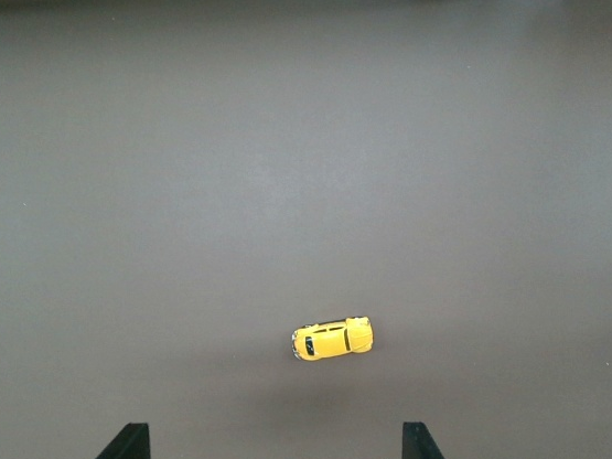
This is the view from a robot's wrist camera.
- In this wrist-cam shot, is the yellow beetle car right of the fingers? Write 1 for yes and 0 for no.
- 1
- How far must the jaws travel forward to reach the level of the yellow beetle car? Give it in cm.
- 39.7 centimeters.
